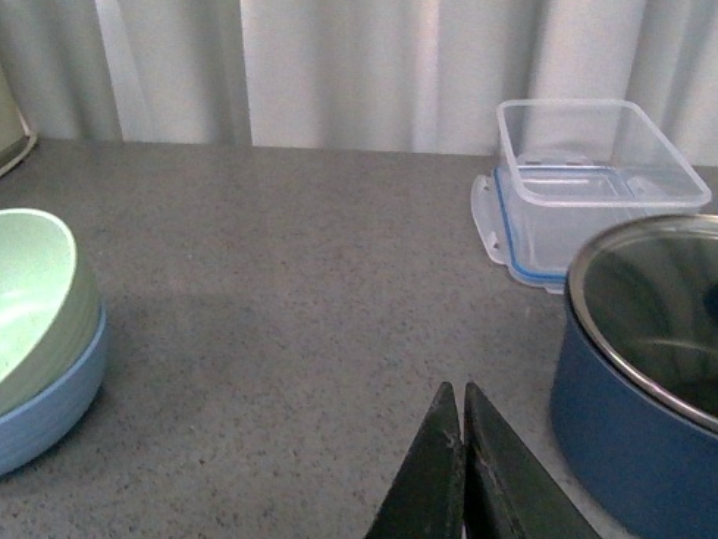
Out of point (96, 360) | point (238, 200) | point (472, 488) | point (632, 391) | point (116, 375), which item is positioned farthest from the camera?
point (238, 200)

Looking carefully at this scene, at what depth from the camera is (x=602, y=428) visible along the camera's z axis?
248 millimetres

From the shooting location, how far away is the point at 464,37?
0.561 meters

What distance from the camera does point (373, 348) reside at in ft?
1.217

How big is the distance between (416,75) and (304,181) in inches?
6.38

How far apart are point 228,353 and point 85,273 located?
0.107 m

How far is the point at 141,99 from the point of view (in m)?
0.643

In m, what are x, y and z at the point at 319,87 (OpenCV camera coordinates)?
(-0.041, -0.193, 0.621)

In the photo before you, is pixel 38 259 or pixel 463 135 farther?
pixel 463 135

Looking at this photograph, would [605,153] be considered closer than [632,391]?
No

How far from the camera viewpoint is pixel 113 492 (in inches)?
11.34

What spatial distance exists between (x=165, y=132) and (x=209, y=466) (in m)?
0.463

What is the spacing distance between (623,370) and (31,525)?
27.0 centimetres

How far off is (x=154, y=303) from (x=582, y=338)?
295 millimetres

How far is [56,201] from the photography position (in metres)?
0.556

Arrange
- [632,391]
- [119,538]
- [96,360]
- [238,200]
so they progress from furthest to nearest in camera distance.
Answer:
[238,200]
[96,360]
[119,538]
[632,391]

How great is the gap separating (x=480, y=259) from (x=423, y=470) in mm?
390

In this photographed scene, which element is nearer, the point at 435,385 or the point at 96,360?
the point at 96,360

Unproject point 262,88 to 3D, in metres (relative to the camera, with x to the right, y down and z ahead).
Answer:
(-0.101, -0.190, 0.621)

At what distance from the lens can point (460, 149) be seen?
63.2cm

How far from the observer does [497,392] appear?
336 millimetres

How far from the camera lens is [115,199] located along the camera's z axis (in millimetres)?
560

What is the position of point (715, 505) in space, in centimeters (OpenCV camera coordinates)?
(13.8, 9.2, 21.7)
